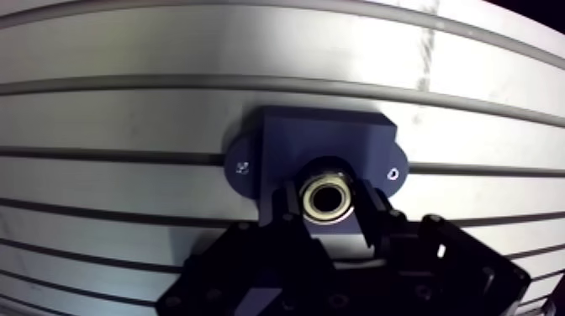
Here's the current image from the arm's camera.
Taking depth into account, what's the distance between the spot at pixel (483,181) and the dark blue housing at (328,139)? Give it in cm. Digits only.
14.8
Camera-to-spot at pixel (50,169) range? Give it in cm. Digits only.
20.2
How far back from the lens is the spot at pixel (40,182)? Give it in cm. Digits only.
20.6
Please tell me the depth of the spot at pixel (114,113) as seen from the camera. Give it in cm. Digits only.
18.7
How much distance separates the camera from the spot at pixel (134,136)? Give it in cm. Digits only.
19.3
